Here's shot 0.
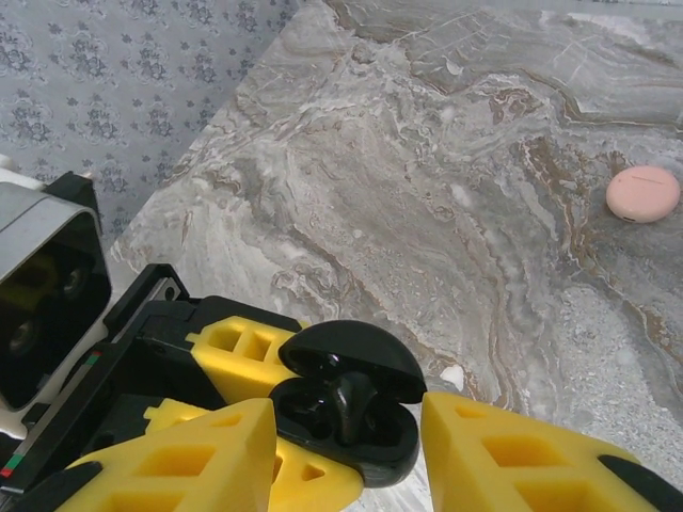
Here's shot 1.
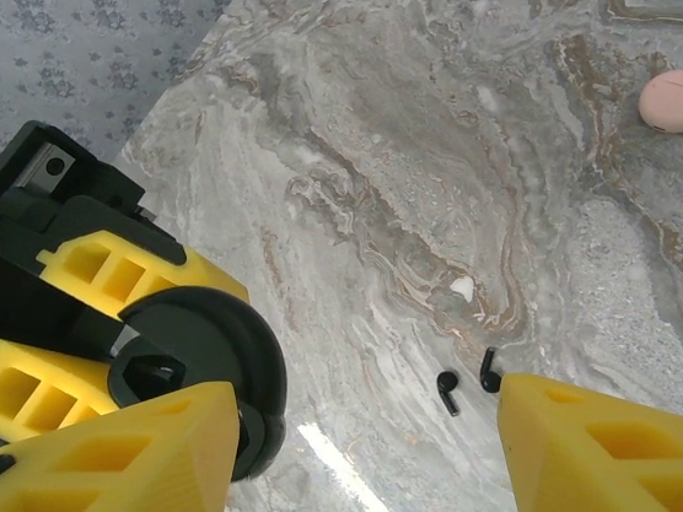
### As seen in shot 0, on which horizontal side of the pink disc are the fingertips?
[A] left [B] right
[A] left

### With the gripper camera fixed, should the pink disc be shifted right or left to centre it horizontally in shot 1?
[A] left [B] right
[A] left

